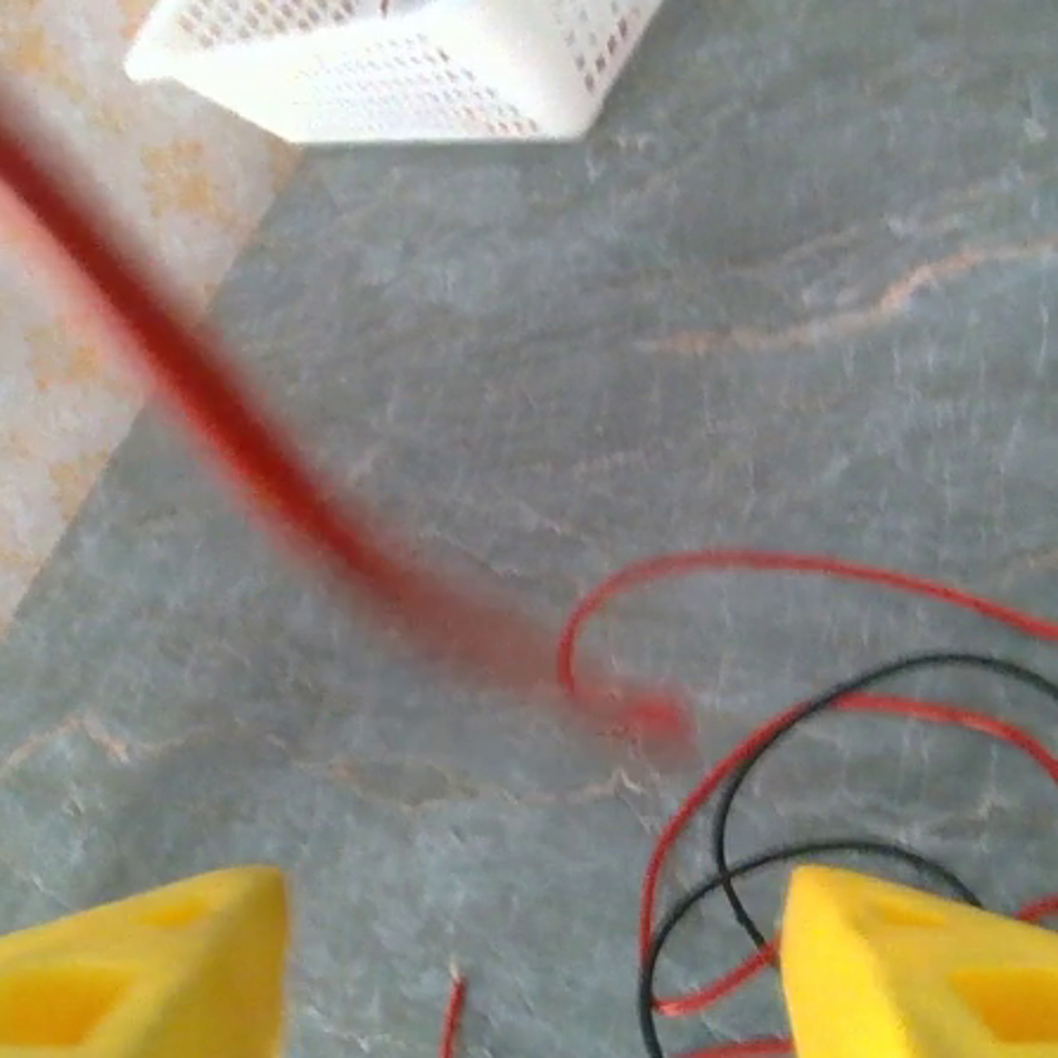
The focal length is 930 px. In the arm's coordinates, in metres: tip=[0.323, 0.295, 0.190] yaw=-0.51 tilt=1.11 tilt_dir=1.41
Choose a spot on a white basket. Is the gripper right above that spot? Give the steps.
White basket: pixel (307, 69)
Where the gripper would land: (951, 1031)
Gap right in the picture: about -0.177 m
Gap up in the picture: about 0.408 m
Picture right, in the arm's axes = (cos(yaw), sin(yaw)) = (cos(-0.51), sin(-0.51)) = (0.873, -0.488)
Picture up, in the arm's axes = (-sin(yaw), cos(yaw)) = (0.488, 0.873)
Move = gap right * picture right + gap up * picture up = -0.177 * (0.873, -0.488) + 0.408 * (0.488, 0.873) = (0.045, 0.443) m
New position = tip + move = (0.323, 0.295) + (0.045, 0.443) = (0.368, 0.738) m
Length of the move = sqrt(0.045^2 + 0.443^2) = 0.445 m
Lined up (within 0.02 m)? 0.445 >= 0.02, so no
